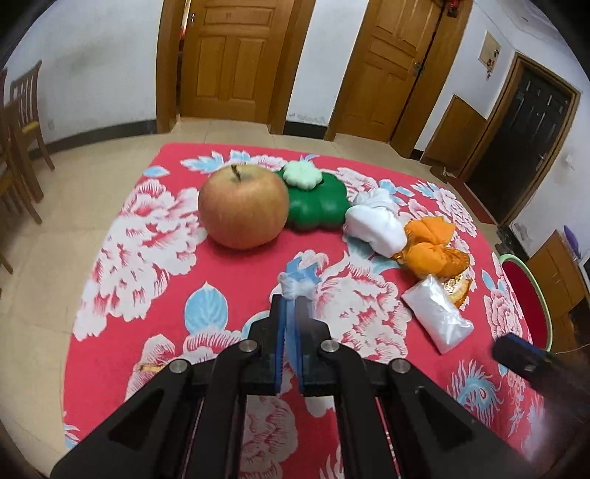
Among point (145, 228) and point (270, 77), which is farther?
point (270, 77)

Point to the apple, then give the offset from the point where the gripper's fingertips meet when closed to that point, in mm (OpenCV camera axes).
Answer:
(243,205), offset (-32, -60, 15)

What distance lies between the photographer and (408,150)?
196.1 cm

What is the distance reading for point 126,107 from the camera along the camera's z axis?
3.588 ft

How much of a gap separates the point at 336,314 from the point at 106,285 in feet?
0.604

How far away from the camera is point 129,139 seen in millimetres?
1258

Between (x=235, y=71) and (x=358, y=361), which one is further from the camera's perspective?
(x=235, y=71)

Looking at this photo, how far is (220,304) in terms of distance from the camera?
0.491 ft

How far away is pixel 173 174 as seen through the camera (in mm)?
233

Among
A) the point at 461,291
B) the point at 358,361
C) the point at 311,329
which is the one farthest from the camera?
the point at 461,291

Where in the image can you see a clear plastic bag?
(436, 318)

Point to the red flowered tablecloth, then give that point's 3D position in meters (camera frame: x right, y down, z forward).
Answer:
[155,258], at (-0.111, 0.012, 0.160)

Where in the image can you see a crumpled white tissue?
(374,225)

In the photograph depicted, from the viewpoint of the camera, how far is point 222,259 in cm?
17.5

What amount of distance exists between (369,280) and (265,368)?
0.145 meters

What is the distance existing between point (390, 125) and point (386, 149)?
31.4 centimetres

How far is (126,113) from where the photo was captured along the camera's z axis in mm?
1131

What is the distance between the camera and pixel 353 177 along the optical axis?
30.6 cm

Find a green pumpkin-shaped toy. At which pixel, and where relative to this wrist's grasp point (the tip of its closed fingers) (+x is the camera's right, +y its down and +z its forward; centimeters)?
(318,202), offset (2.4, -7.4, 7.7)

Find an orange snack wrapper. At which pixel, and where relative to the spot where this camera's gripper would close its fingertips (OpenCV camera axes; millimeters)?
[431,246], offset (126, -33, 47)

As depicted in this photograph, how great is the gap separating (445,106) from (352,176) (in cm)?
225.6

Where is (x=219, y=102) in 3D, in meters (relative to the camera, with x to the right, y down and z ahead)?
(-0.605, -1.166, 1.540)

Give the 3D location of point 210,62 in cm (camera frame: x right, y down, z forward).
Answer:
(-63.8, -141.7, 125.7)
